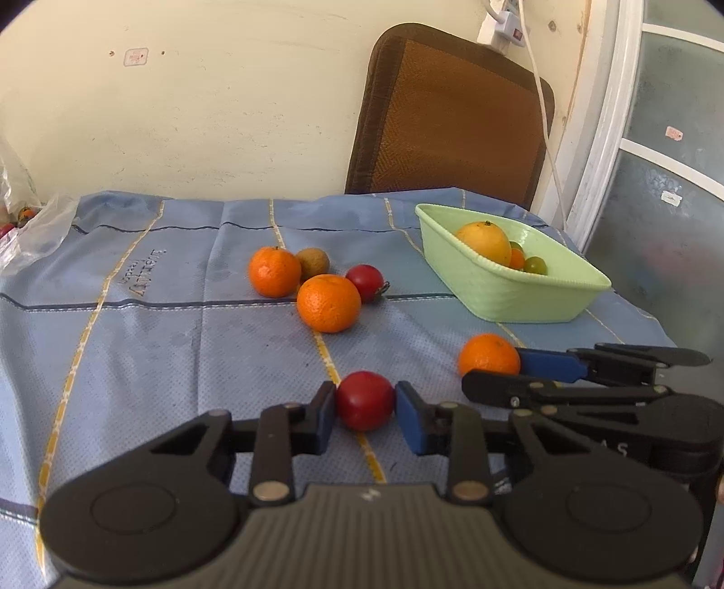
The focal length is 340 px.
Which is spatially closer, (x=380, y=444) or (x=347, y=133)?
(x=380, y=444)

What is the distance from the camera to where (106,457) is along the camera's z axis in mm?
104

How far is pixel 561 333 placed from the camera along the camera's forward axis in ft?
0.90

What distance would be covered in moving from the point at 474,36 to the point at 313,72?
264mm

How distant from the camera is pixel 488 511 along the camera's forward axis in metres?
0.05

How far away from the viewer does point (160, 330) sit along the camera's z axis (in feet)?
0.59

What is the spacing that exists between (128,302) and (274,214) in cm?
25.2

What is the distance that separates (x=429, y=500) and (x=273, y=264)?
0.19 meters

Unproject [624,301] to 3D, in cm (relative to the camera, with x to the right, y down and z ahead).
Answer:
(37.4, -1.5, 39.3)

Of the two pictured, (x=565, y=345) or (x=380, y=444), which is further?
(x=565, y=345)

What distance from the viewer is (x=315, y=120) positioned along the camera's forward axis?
15.89 inches

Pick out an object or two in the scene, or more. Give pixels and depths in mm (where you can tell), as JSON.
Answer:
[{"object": "frosted-glass door", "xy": [665, 181]}, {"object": "blue tablecloth", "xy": [136, 340], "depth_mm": 168}, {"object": "white cable", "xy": [545, 136]}]

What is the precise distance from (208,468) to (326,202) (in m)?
0.42

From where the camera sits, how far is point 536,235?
14.77 inches

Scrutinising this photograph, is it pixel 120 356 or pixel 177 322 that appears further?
pixel 177 322

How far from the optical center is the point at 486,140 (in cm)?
48.4

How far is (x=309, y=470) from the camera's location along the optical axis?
0.13 metres

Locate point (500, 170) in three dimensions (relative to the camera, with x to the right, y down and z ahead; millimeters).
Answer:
(231, -250, 531)
